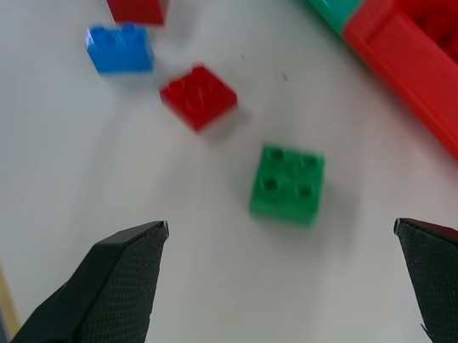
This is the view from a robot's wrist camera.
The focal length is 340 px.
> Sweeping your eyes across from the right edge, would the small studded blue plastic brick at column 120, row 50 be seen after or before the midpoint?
after
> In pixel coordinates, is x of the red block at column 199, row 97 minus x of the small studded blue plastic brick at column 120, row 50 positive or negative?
positive
